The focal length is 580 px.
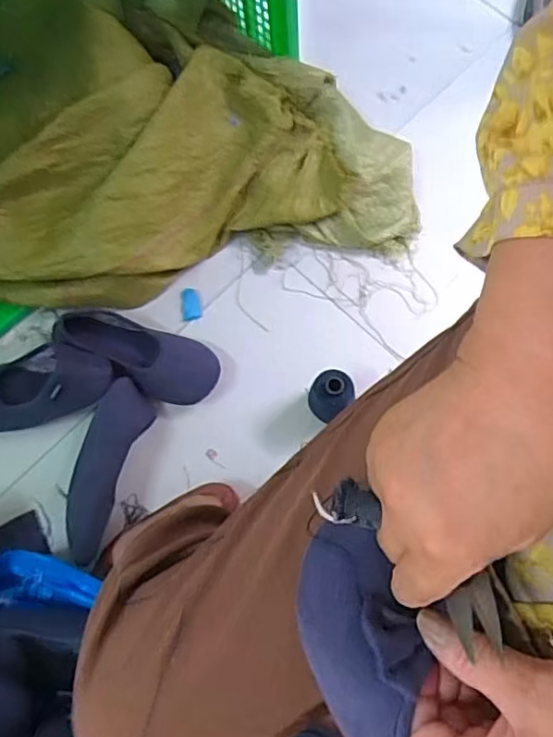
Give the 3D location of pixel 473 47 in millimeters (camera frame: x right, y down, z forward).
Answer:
(355, -574, 1033)

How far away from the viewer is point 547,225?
242 millimetres

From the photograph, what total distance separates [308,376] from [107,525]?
1.162 ft

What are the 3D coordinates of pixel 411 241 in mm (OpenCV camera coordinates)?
(215, -200, 909)

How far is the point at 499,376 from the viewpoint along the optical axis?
226 millimetres

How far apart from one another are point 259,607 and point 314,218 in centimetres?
68.8

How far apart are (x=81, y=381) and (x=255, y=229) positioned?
0.35 meters

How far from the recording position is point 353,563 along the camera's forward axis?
0.29 metres

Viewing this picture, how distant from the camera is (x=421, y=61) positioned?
1020mm

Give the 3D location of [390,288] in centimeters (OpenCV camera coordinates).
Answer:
(17.8, -12.5, 89.4)

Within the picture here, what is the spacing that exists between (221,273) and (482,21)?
0.68 meters

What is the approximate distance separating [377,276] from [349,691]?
0.70m

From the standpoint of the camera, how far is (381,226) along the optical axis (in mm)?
903

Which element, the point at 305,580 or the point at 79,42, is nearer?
the point at 305,580

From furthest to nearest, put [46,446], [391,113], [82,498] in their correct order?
[391,113] → [46,446] → [82,498]

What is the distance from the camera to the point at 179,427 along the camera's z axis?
847mm

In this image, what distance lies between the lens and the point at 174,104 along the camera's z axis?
84.3 cm

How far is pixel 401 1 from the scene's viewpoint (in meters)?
1.04

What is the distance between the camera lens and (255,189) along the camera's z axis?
0.89 meters

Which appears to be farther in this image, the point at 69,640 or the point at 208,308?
the point at 208,308

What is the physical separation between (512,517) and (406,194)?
76.9cm

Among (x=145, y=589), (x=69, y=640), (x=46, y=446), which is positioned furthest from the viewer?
(x=46, y=446)
